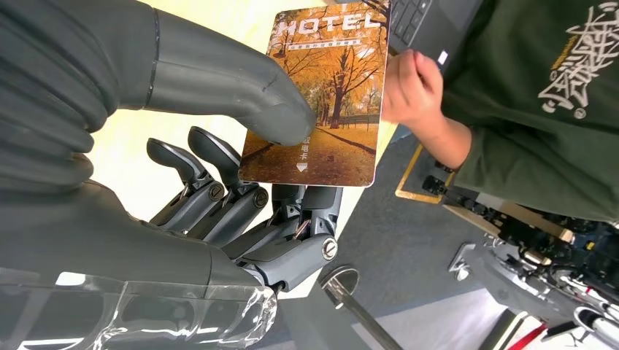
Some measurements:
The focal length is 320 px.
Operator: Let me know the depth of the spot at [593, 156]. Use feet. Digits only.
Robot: 1.5
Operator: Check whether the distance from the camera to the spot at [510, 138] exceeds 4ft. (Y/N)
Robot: N
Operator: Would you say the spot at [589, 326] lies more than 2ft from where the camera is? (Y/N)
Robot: Y
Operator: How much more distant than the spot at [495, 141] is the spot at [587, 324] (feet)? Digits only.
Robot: 2.9
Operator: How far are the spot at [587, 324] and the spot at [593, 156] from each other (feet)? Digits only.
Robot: 4.8
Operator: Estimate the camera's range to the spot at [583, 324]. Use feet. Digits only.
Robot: 4.7
